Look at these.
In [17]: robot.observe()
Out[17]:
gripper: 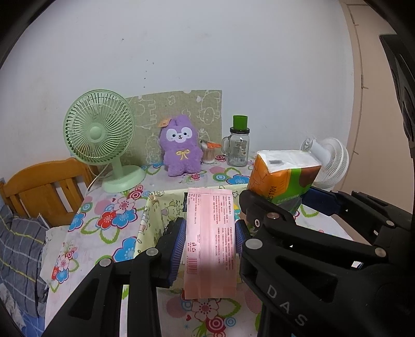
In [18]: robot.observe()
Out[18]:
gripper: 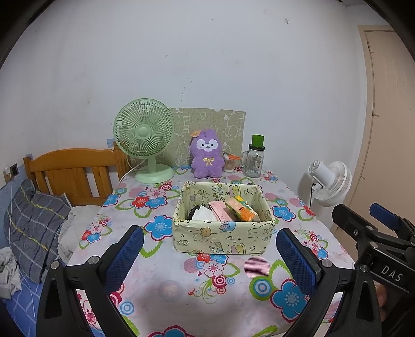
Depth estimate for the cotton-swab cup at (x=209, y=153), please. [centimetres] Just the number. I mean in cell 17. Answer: 59.3
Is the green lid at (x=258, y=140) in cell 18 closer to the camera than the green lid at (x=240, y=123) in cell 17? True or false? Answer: false
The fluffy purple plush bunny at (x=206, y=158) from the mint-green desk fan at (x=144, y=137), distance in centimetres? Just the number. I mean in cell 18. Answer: 26.8
